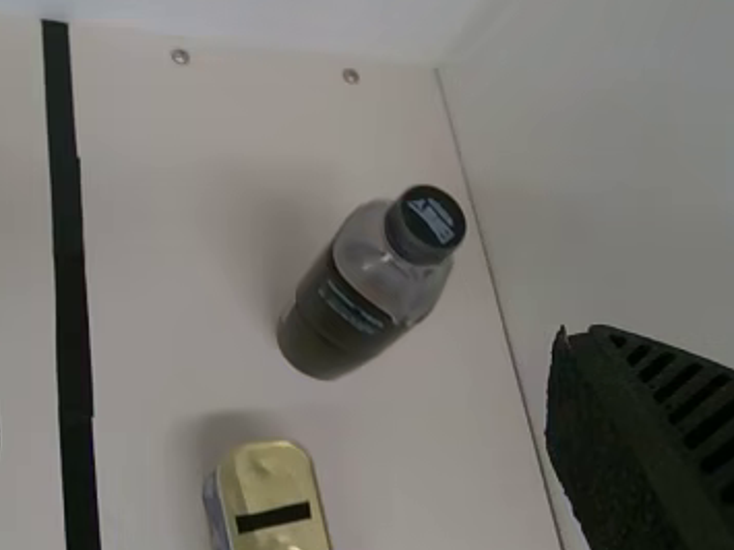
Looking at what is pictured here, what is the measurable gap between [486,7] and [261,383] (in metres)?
0.350

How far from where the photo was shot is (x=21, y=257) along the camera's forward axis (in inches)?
19.17

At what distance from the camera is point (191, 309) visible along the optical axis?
0.519 meters

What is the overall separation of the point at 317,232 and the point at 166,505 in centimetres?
22.2

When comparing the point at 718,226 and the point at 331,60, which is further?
the point at 331,60

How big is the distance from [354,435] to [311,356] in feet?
0.207

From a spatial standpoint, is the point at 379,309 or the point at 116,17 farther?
the point at 116,17

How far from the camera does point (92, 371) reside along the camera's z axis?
0.474 metres

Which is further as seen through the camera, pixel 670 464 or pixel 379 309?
pixel 379 309

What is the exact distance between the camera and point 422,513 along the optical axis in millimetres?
522

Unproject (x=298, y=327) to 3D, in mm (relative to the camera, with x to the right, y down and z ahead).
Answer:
(-42, 33, 498)

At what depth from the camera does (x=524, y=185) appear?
60.8 cm

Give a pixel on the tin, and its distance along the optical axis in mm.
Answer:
[276,538], 431 mm

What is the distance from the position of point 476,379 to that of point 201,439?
0.207 m

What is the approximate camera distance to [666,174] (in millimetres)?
490

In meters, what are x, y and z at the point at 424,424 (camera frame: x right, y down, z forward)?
(0.039, 0.102, 0.552)

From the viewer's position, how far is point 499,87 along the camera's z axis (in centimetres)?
63.5

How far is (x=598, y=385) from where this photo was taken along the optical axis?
0.323ft
